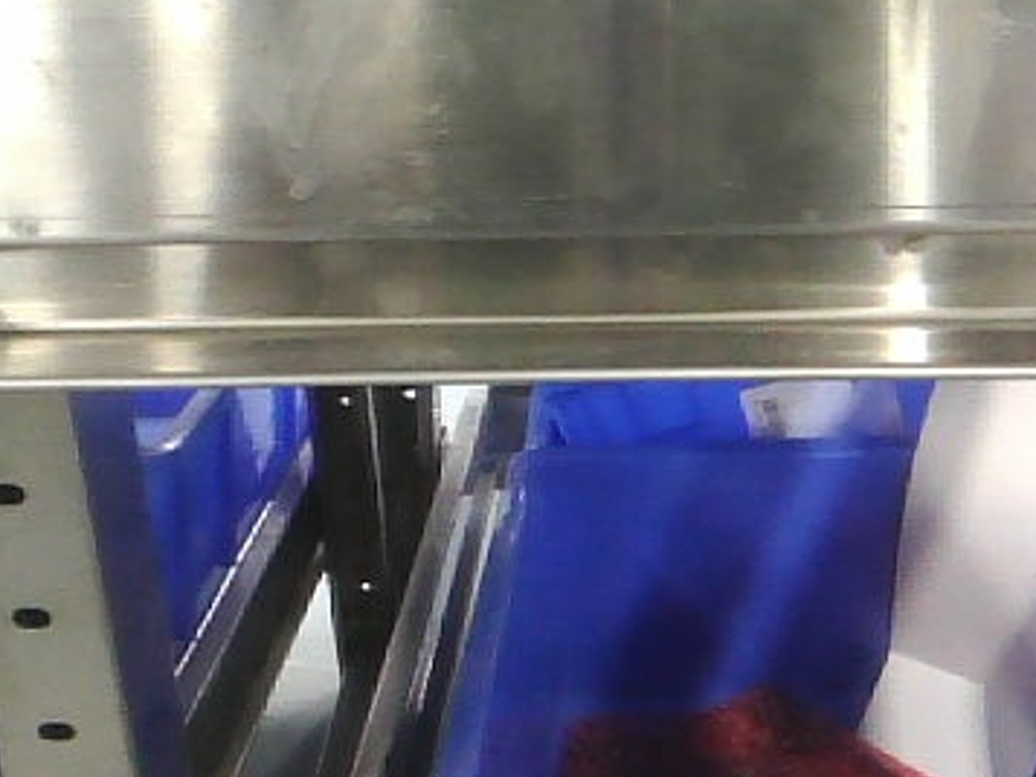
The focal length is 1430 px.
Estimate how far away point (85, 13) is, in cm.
26.5
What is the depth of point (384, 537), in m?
1.243
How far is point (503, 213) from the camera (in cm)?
27.6
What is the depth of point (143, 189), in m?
0.274
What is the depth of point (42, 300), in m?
0.313
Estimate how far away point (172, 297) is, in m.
0.312
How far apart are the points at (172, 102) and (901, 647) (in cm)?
74.0
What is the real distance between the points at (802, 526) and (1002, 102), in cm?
65.2
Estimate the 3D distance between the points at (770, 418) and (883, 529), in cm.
10.1
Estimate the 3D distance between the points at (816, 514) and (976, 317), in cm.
59.3
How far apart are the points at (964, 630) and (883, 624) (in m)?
0.055
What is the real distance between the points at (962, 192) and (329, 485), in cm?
105.6
